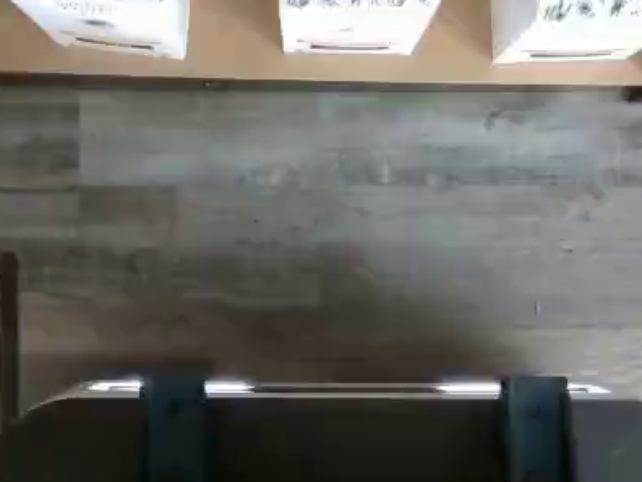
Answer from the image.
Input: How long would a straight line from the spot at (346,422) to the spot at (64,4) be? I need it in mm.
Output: ~389 millimeters.
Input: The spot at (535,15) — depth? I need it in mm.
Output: ~748 millimeters.
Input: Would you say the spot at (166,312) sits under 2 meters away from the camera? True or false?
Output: True.
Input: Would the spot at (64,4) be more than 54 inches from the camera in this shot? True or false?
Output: False.
